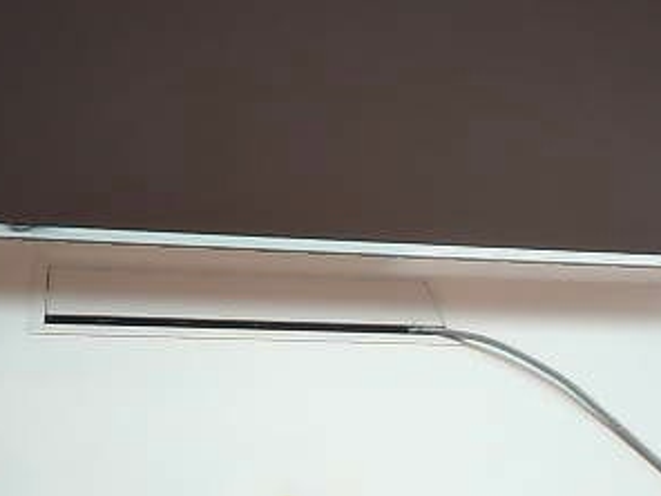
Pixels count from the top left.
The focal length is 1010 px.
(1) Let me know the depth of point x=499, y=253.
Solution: about 1.115m
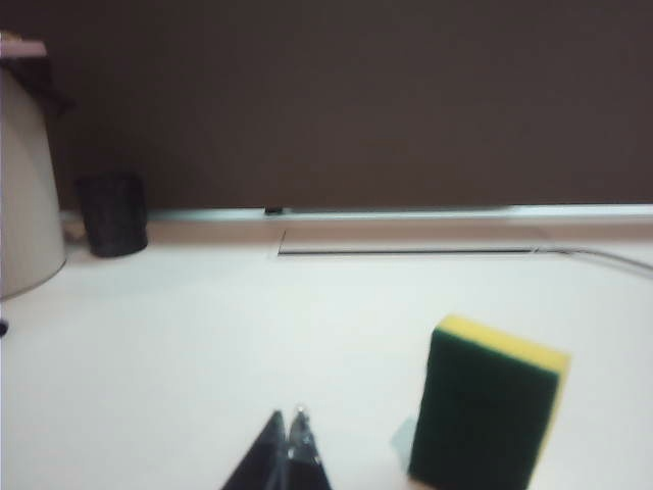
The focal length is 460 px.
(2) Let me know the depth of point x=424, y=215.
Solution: about 0.749m
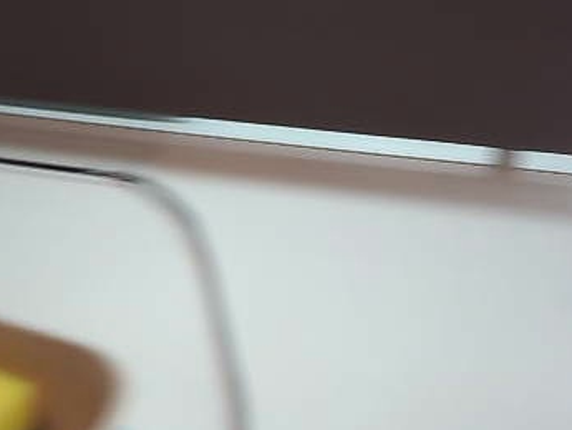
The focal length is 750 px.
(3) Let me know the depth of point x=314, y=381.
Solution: about 0.403m
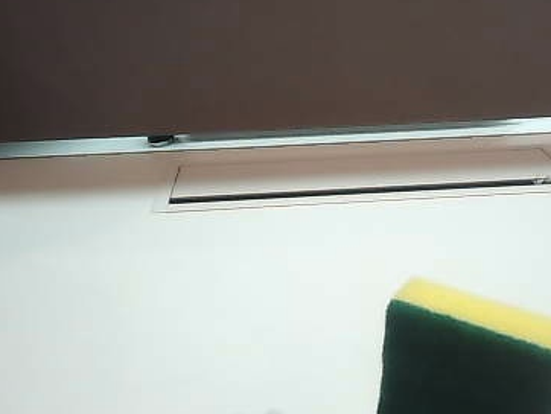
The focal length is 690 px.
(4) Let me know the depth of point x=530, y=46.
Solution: about 0.695m
